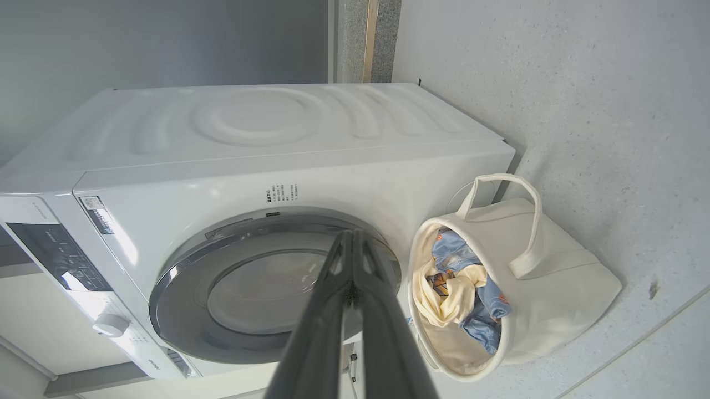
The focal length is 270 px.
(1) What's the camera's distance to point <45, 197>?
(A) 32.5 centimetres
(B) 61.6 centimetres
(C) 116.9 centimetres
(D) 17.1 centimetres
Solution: (A)
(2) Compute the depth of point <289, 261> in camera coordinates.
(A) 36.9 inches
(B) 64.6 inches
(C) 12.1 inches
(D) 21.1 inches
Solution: (D)
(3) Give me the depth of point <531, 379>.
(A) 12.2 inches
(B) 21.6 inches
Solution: (B)
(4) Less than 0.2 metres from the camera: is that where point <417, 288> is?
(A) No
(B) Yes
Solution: (A)
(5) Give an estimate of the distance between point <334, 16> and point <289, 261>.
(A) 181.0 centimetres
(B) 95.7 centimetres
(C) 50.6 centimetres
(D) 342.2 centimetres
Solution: (B)
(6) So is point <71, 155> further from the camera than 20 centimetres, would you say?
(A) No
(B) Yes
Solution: (B)
